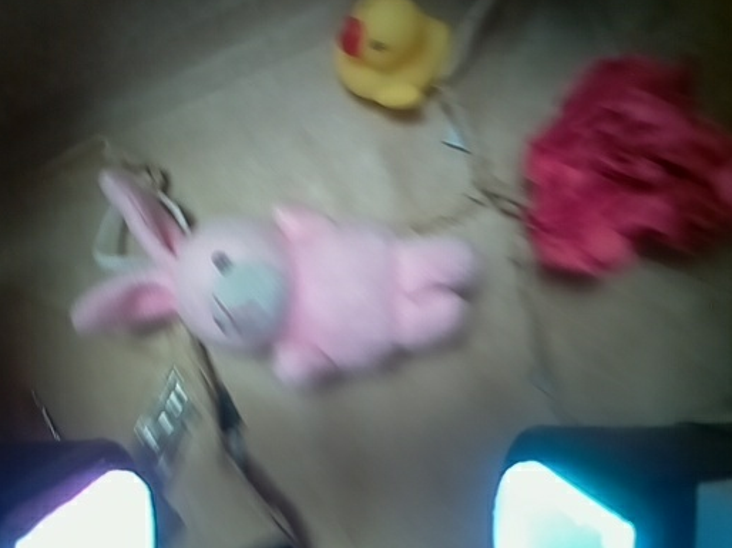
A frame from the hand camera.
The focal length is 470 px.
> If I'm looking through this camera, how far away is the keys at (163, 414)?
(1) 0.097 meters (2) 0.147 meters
(2) 0.147 meters
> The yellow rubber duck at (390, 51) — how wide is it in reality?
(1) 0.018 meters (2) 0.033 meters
(2) 0.033 meters
